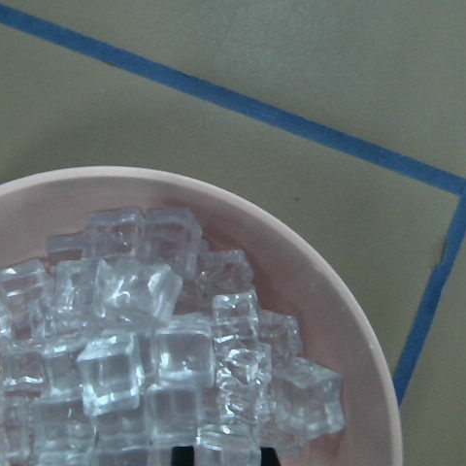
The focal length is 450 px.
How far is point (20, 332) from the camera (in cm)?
19.9
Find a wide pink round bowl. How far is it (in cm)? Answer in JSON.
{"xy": [0, 227], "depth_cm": 17.3}
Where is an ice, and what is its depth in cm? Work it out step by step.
Position in the image: (110, 361)
Opposite edges: (105, 338), (116, 409)
Size in pixels = sqrt((116 - 105)^2 + (409 - 338)^2) = 72 px
True size: about 3.0 cm
Distance = focal length * true size / size in pixels = 450 * 3.0 / 72 = 18.8 cm
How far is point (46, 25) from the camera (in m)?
0.246
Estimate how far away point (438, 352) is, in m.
0.250
